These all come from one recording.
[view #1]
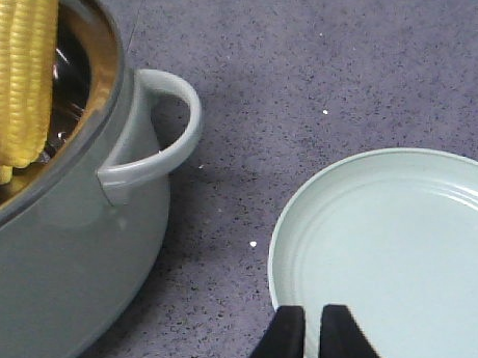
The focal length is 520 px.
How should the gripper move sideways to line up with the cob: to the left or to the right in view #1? left
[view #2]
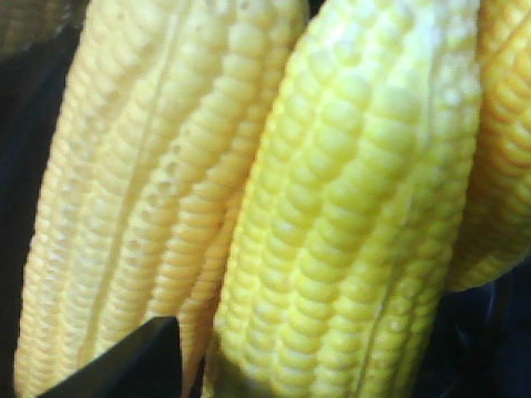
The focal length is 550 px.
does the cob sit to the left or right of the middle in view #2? right
